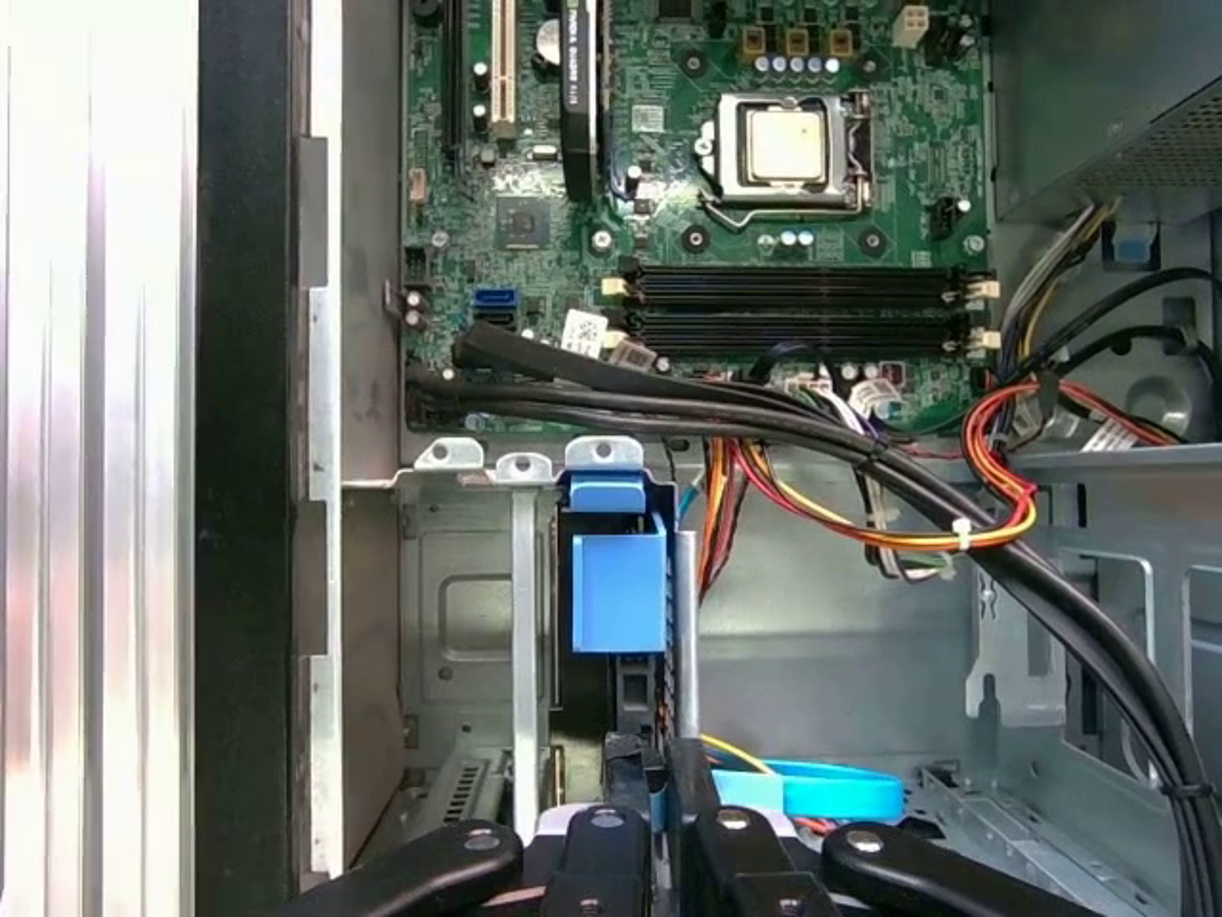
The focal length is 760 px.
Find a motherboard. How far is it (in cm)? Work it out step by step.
Location: (659, 186)
Edges: (403, 213), (986, 213)
Span in the image = 986 - 403 = 583 px
Real span: about 24.5 cm
Distance = focal length * real span / span in the image = 760 * 24.5 / 583 = 31.9 cm
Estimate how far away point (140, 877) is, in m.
0.316
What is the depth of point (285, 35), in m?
0.151
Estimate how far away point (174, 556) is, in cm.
31.7
